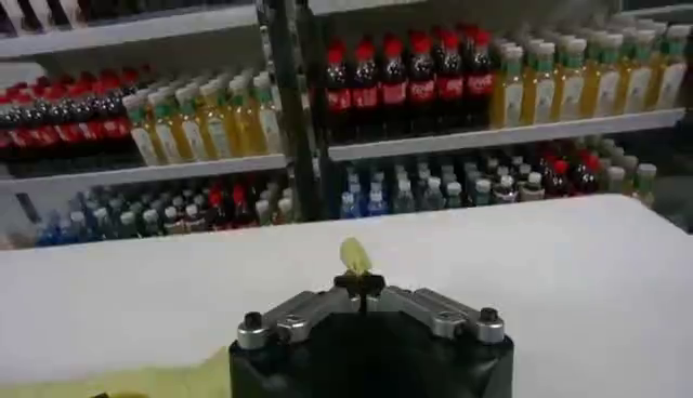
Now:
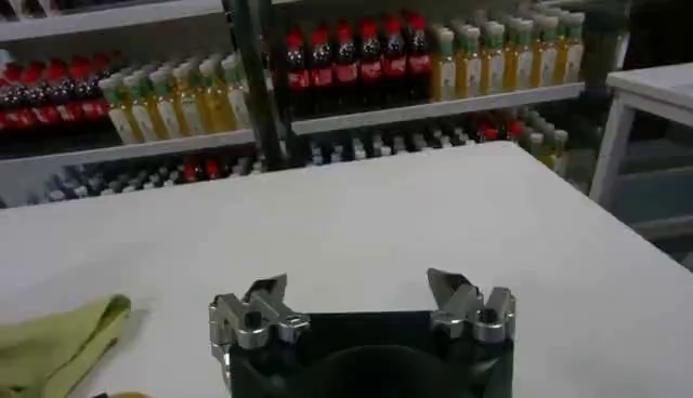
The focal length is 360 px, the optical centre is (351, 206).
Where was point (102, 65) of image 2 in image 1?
[129, 80]
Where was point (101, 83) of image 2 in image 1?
[125, 100]
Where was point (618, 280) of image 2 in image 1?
out of view
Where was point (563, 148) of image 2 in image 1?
[650, 185]
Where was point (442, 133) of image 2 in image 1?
[498, 163]
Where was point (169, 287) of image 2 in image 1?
out of view
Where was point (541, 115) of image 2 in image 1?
[617, 144]
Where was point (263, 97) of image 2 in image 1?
[298, 117]
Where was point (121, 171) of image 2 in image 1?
[144, 191]
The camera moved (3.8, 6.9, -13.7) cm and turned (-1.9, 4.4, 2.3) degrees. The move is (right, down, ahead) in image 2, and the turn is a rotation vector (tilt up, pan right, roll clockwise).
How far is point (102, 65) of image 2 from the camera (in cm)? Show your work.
Same point in image 1: (129, 80)
Lens distortion: small
Corrected for the turn = (129, 80) rotated by (1.9, -4.4, -2.3) degrees = (80, 69)
Shift in x = 80 - 102 = -22 px
Pixels from centre = 80 - 351 = -271 px
Depth = (focal length * move right - pixels from centre * move ahead) / shift = (360 * 3.8 - (-271) * (-13.7)) / (-22) = (1368 - 3712.7) / (-22) = -2344.7 / (-22) = 106.6 cm
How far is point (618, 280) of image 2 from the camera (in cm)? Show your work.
Same point in image 1: out of view, so can't triangulate
Estimated depth ≈ 32.6 cm
